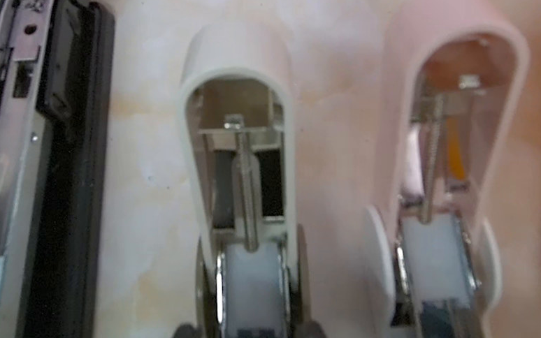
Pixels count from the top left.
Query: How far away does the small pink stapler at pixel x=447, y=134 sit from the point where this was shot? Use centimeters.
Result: 9.9 centimeters
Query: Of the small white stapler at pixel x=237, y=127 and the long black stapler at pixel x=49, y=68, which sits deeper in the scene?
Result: the long black stapler
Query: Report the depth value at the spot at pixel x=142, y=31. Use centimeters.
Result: 16.2 centimeters
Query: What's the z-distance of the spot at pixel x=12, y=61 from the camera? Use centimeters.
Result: 13.1 centimeters
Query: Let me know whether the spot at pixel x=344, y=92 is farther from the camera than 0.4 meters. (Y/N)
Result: N
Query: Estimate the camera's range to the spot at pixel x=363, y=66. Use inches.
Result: 6.2 inches
